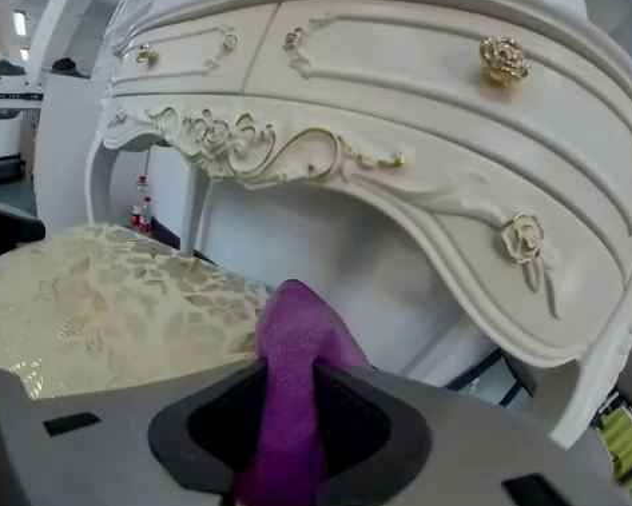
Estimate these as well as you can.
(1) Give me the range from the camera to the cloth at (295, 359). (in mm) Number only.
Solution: 95
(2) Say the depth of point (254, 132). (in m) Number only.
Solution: 0.154
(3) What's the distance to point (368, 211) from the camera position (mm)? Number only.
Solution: 547
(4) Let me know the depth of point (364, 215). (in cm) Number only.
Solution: 55.3
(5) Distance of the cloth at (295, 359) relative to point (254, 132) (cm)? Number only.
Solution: 17.4
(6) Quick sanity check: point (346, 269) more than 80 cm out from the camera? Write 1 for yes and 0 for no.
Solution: 0
